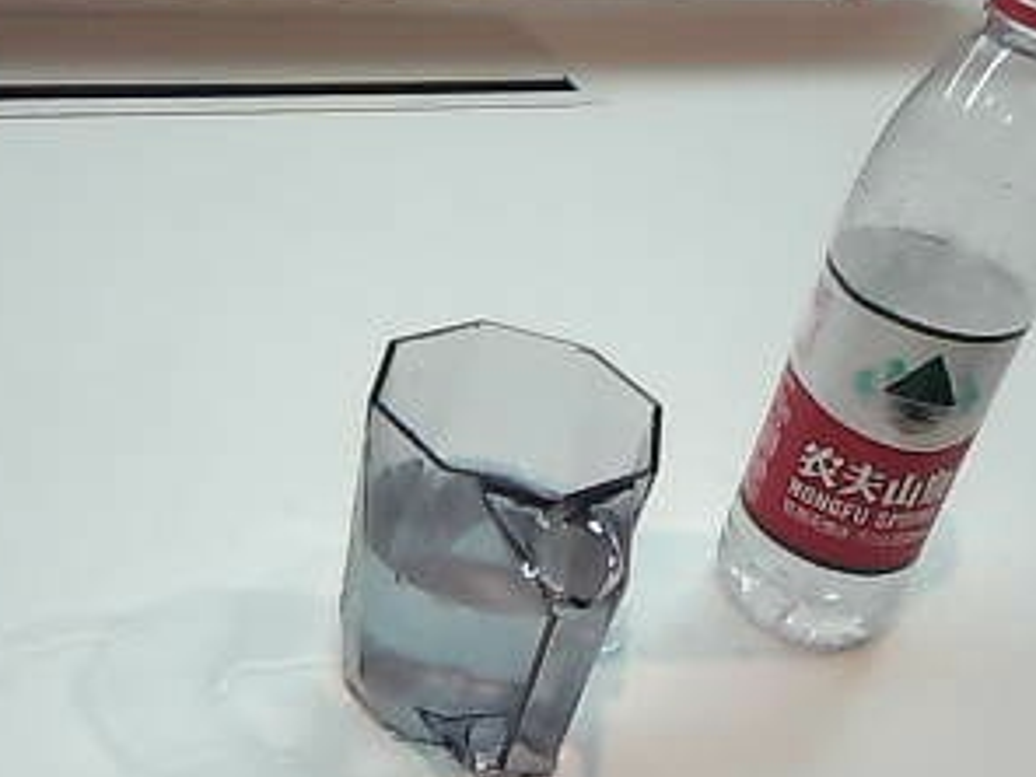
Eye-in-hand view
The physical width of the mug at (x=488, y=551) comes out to 0.077 meters.
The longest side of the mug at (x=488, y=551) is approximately 0.123 meters.
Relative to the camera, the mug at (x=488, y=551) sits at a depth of 0.403 meters.
